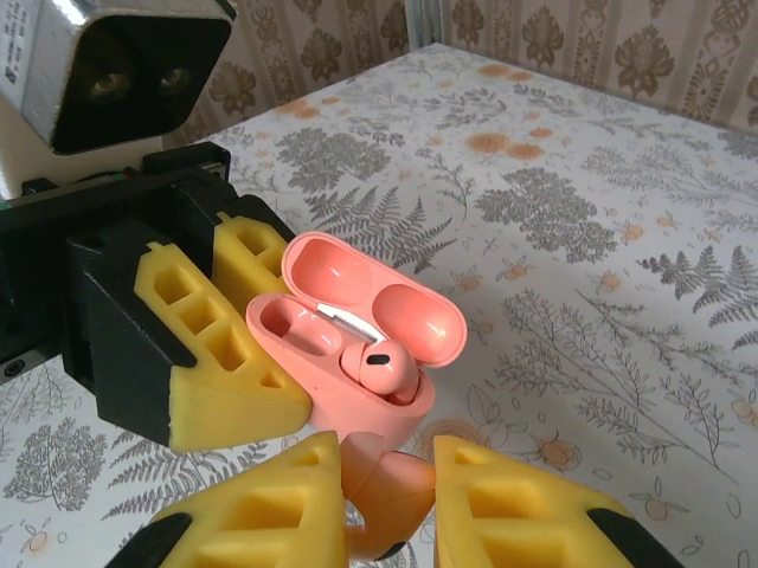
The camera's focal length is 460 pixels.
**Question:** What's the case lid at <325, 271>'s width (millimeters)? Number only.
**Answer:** 17

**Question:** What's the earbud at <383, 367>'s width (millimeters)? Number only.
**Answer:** 14

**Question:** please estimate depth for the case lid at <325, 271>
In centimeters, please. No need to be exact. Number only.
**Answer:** 14

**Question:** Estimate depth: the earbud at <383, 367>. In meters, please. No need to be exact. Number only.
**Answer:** 0.12

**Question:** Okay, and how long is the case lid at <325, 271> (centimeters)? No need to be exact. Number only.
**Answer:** 6

